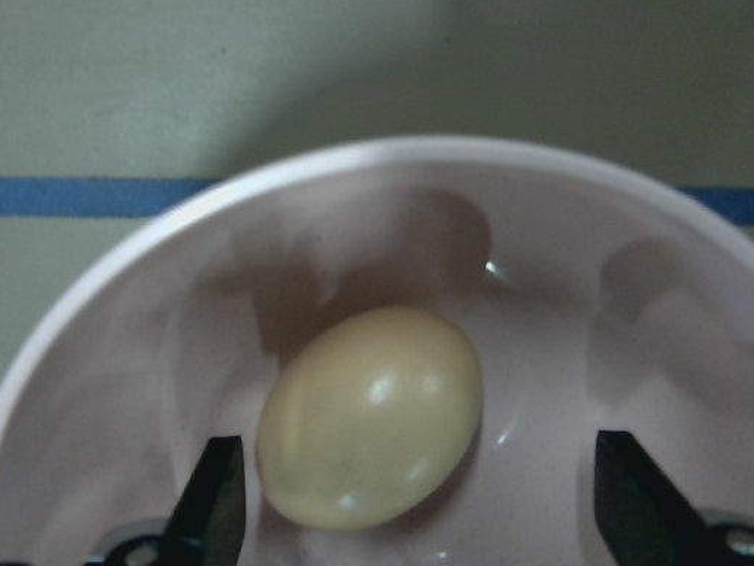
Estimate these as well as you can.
What's the camera's distance to the egg (cm)?
Answer: 14.1 centimeters
To get the tool pointing straight at the egg, which way do I go and by how much (cm)?
Answer: 1.1 centimeters left, 1.4 centimeters up
